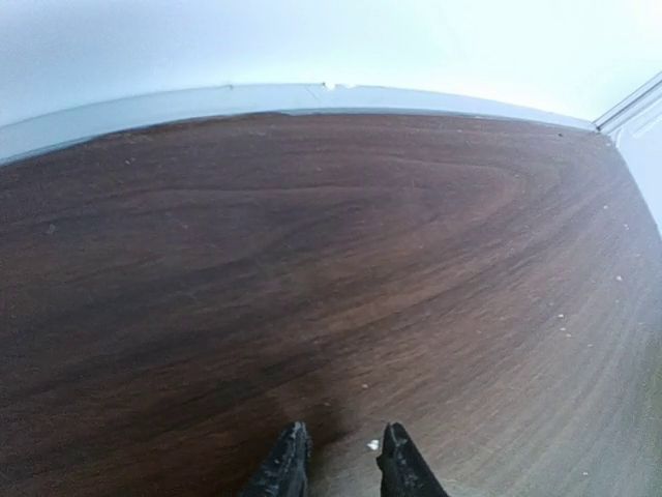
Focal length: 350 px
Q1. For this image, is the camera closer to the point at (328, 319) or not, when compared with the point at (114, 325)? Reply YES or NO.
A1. NO

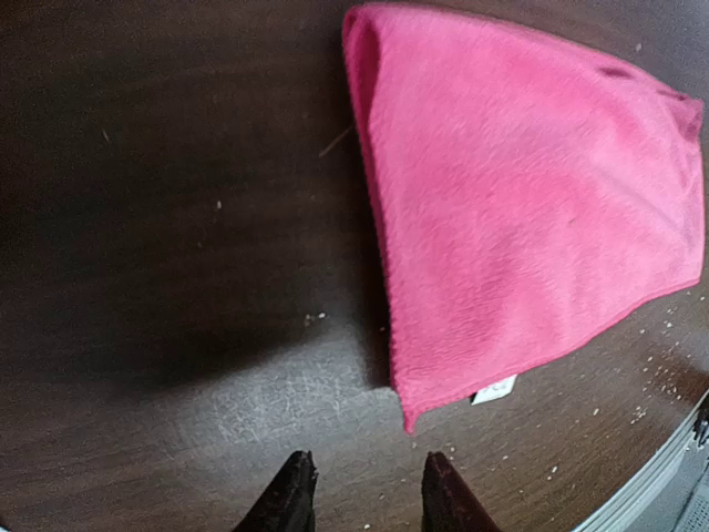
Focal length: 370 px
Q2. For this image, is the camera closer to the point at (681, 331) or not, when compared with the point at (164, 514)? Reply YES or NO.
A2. NO

